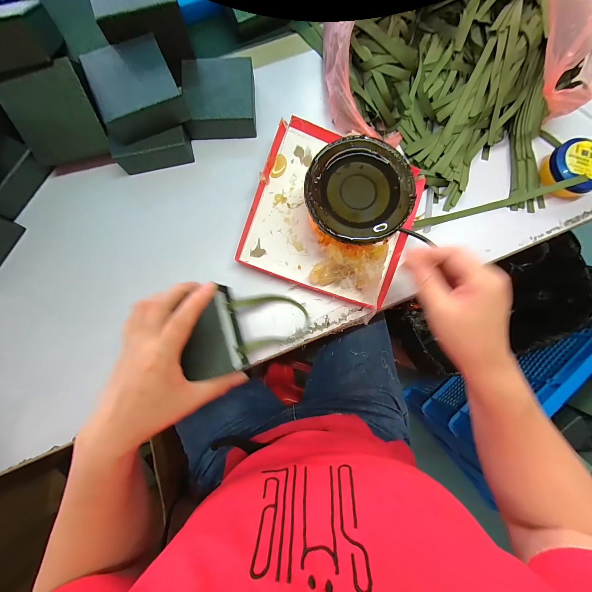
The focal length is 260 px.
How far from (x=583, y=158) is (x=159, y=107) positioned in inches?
21.20

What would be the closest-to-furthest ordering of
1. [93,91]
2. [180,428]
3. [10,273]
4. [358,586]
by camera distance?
[358,586] < [93,91] < [10,273] < [180,428]

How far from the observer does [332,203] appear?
0.909 ft

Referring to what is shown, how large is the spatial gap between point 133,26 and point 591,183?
0.595m

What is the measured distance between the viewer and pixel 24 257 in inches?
13.46

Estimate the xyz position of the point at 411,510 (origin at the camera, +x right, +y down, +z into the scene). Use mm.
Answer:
(88, 164, 197)

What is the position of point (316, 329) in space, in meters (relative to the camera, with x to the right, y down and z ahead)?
(0.026, 0.044, 0.332)

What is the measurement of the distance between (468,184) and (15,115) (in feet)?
1.895

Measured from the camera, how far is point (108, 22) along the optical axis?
28.7cm

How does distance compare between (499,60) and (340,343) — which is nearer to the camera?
(499,60)

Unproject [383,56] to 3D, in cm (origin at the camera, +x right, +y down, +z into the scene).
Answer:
(11.4, -31.2, 33.4)

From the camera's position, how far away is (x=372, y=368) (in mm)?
479

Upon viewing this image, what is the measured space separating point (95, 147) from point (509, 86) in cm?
60.7

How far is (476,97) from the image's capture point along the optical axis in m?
0.353

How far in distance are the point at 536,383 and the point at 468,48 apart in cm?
71.4

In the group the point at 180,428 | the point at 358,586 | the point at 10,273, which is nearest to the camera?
the point at 358,586

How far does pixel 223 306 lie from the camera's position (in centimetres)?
29.2

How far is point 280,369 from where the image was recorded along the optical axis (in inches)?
29.73

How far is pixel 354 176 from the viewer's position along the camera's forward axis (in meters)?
0.281

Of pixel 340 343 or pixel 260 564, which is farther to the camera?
pixel 340 343

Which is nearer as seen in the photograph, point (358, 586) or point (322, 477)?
point (358, 586)

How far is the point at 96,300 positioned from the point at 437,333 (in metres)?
0.496

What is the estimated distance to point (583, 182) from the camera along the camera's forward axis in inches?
13.15
